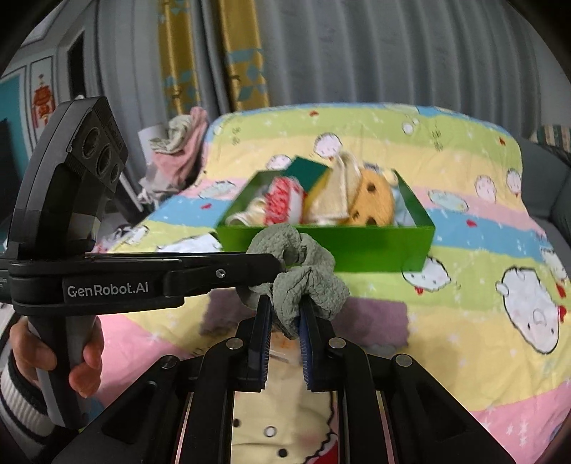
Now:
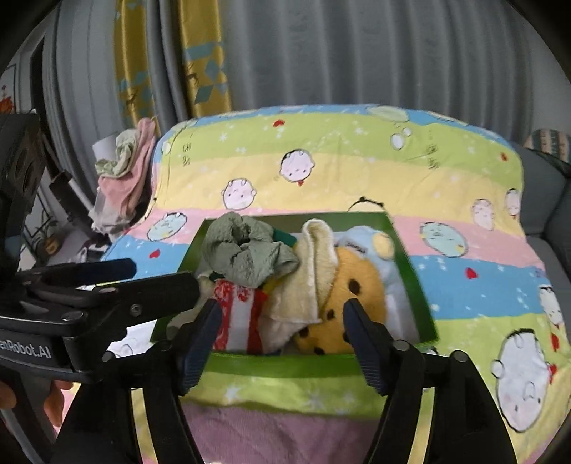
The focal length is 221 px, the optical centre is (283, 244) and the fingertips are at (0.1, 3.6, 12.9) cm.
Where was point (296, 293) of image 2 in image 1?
[331, 194]
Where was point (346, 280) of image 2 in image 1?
[366, 187]
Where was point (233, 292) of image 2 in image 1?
[290, 184]
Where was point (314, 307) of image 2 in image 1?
[344, 204]
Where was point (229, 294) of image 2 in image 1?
[287, 186]
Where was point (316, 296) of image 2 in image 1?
[346, 196]
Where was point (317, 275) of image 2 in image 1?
[346, 183]
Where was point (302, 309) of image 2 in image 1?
[335, 206]
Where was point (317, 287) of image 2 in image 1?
[346, 191]
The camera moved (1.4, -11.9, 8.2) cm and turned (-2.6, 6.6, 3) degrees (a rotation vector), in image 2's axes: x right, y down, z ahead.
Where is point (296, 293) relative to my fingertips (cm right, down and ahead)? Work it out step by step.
Same point in image 1: (331, 194)
Lens distortion: small
Corrected for the turn = (331, 194) rotated by (2.6, -6.6, -3) degrees = (302, 183)
Disparity in y = 183 - 293 = -110 px
Pixels from centre = 183 - 244 = -61 px
Depth = (focal length * move down - pixels from centre * move ahead) / disparity = (221 * (-11.9) - (-61) * 8.2) / (-110) = (-2629.9 - (-500.2)) / (-110) = -2129.7 / (-110) = 19.4 cm
Right of the camera = (x - centre x) * depth / focal length = (296 - 283) * 19.4 / 221 = 1.1 cm
Down from the camera = (y - centre y) * depth / focal length = (293 - 244) * 19.4 / 221 = 4.3 cm
Offset = (right, down, depth) - fingertips = (1.1, 4.3, 19.4) - (0.1, 3.6, 12.9) = (1.0, 0.7, 6.5) cm
Is that point where the fingertips would close? no
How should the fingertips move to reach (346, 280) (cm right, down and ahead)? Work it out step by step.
Same point in image 1: (366, 187)
Lens distortion: too large to triangulate
Depth by eye ~ 17.9 cm
Right of the camera ~ 5.3 cm
Down from the camera ~ 3.1 cm
Offset = (right, down, depth) - fingertips = (5.3, 3.1, 17.9) - (0.1, 3.6, 12.9) = (5.2, -0.5, 5.0) cm
Is that point where the fingertips would close? no
